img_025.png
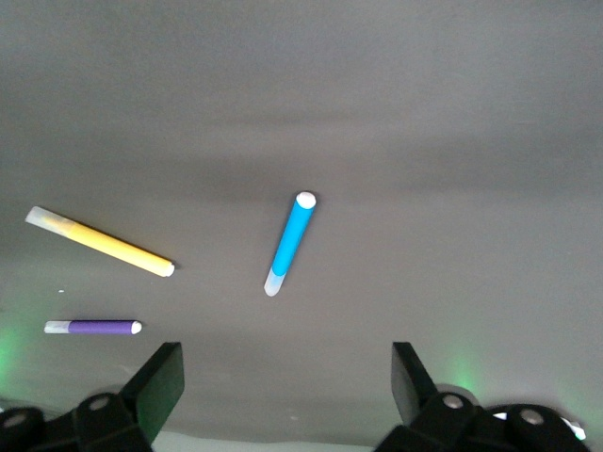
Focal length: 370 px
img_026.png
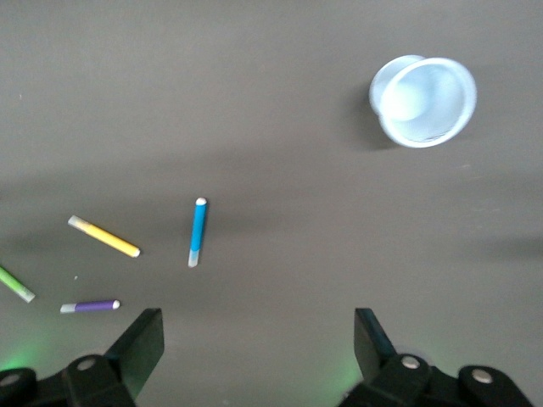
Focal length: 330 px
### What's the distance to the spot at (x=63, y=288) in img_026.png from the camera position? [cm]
Its depth is about 66.1 cm.

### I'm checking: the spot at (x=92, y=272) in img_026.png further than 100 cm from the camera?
No.

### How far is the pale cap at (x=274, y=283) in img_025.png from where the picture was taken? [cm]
Approximately 36.1 cm.

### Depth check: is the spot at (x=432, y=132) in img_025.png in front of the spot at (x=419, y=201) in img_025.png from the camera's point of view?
Yes.

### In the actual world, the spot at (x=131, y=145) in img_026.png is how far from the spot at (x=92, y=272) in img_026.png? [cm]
About 28.8 cm.

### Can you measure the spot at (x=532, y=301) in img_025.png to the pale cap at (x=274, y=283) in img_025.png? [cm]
Estimated: 25.7 cm.

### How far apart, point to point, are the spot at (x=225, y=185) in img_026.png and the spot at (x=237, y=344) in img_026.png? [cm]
roughly 35.0 cm

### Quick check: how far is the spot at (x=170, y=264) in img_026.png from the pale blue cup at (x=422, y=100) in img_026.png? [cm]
About 48.6 cm apart.

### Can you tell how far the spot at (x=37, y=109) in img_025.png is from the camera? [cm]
Around 25.5 cm.

